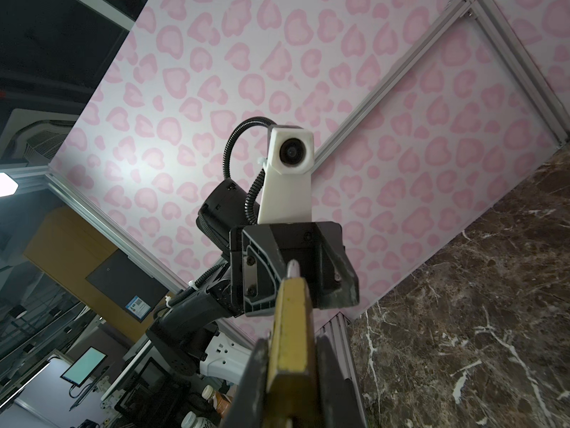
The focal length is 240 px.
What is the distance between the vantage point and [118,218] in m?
0.732

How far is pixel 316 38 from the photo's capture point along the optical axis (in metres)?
0.583

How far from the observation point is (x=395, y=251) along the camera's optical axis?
71.1cm

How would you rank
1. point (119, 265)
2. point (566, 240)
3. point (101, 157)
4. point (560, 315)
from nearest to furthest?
point (560, 315) → point (566, 240) → point (101, 157) → point (119, 265)

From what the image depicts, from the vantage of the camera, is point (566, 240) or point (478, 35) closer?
point (566, 240)

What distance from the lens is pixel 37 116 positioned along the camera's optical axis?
77.10 inches

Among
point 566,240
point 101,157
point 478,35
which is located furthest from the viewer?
point 101,157

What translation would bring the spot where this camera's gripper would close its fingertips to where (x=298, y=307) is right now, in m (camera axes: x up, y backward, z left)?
(0.020, 0.009, -0.004)

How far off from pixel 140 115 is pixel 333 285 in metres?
0.707

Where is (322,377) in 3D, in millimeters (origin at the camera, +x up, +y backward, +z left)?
(-42, -66, -11)

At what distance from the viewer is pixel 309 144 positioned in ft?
0.640

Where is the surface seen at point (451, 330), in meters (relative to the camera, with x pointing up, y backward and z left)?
(-0.213, -0.460, -0.326)

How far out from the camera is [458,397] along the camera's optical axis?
15.03 inches

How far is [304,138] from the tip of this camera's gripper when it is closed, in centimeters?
14.7

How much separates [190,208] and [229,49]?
16.19 inches

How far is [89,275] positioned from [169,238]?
310 mm

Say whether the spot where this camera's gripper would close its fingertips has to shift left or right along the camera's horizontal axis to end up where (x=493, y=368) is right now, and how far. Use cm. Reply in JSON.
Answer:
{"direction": "right", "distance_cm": 33.0}

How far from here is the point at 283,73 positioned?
611mm

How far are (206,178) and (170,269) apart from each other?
0.306 metres

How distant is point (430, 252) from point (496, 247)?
0.671ft

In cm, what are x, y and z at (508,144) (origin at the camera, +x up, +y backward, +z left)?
(16.9, -61.1, -58.0)

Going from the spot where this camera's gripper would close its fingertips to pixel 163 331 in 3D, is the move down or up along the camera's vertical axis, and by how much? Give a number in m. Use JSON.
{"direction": "down", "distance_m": 0.140}

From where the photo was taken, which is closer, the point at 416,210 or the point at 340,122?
the point at 340,122

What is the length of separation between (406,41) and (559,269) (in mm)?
531

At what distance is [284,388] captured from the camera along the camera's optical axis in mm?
62

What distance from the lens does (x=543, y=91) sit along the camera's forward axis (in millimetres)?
548

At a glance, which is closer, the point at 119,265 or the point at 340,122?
the point at 340,122
